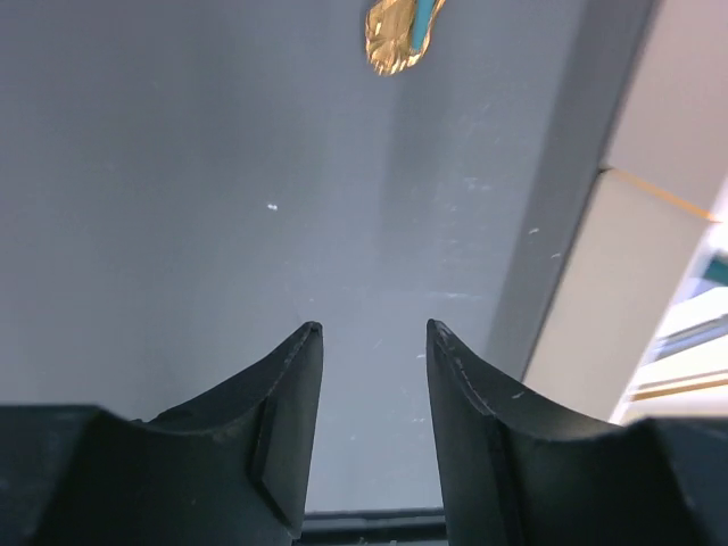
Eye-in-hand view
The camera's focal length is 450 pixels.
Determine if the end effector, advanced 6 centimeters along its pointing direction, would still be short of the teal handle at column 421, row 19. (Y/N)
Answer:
Y.
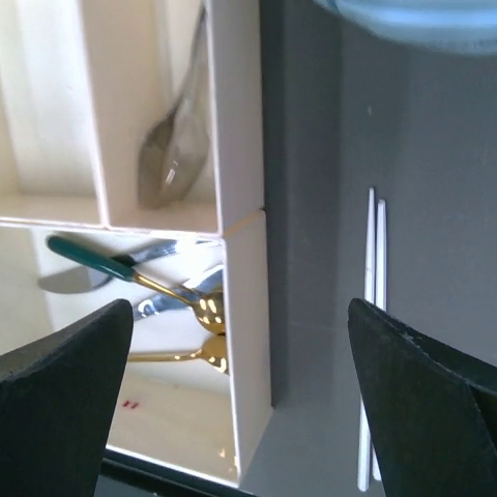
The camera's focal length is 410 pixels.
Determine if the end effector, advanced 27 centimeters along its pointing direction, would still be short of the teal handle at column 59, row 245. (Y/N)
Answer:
N.
